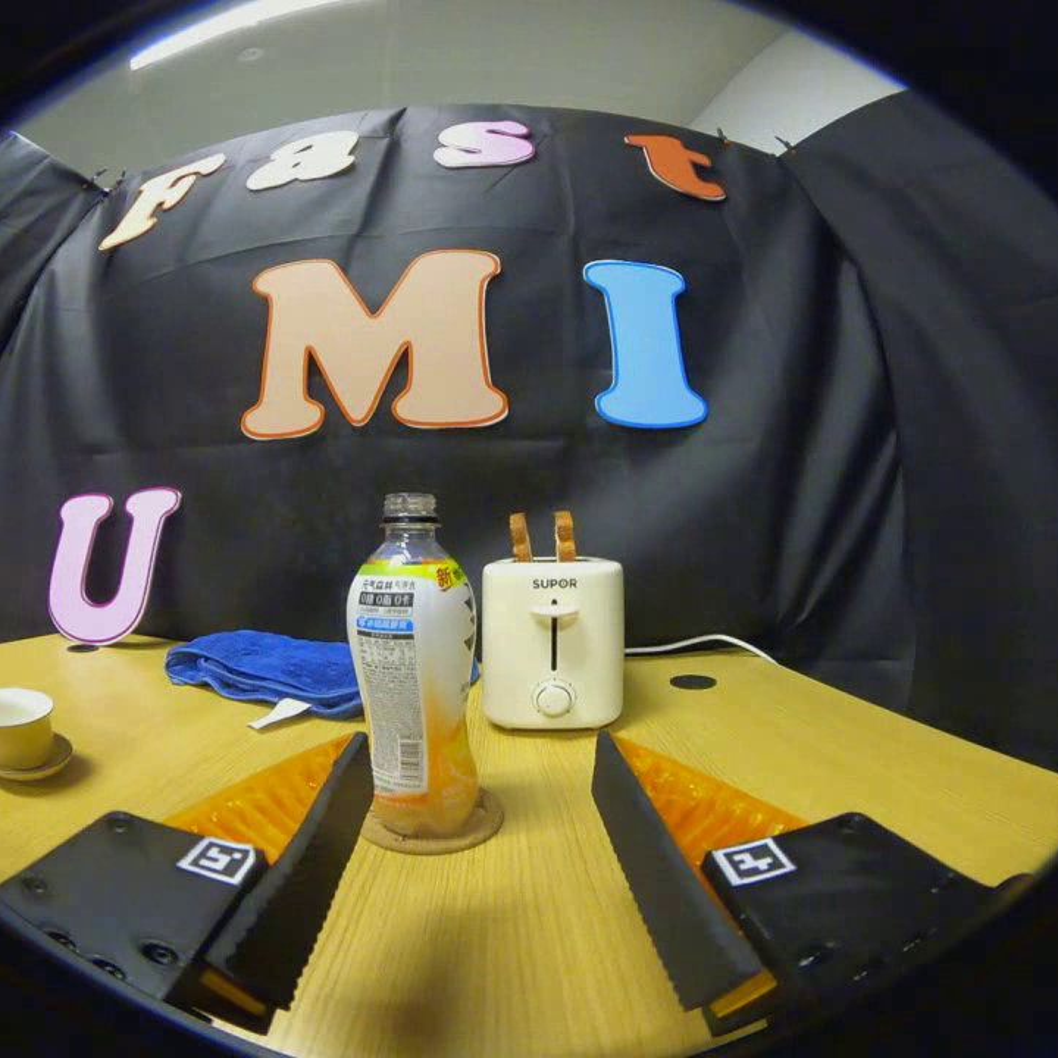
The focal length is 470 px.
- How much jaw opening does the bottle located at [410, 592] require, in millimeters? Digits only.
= 55
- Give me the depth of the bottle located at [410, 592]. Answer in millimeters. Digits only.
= 200
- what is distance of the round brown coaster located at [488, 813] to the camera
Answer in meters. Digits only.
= 0.243
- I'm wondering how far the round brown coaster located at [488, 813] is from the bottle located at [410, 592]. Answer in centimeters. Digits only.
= 17.2
